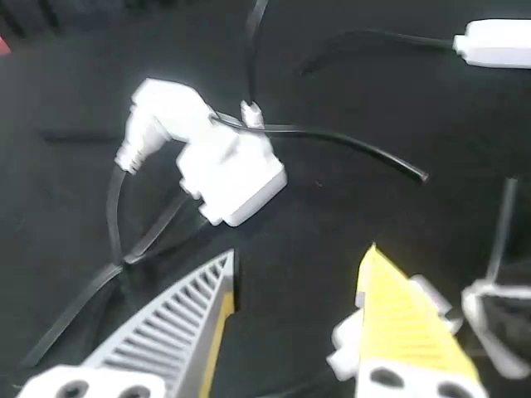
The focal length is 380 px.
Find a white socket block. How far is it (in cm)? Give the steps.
Pixel: (228, 170)
Edge pixels: (196, 197), (269, 141)
Apparent size = sqrt((269 - 196)^2 + (197 - 141)^2) = 92 px
Real size ≈ 6.0 cm
Depth = focal length * real size / apparent size = 380 * 6.0 / 92 = 24.8 cm
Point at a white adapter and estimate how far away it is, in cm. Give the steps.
Pixel: (498, 42)
Edge pixels: (491, 19), (491, 67)
Apparent size = 67 - 19 = 48 px
Real size ≈ 3.5 cm
Depth = focal length * real size / apparent size = 380 * 3.5 / 48 = 27.7 cm
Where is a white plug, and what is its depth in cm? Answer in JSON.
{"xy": [162, 120], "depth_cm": 24.4}
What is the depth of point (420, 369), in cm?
7.3
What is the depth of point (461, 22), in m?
0.320
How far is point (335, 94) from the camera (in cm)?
29.0
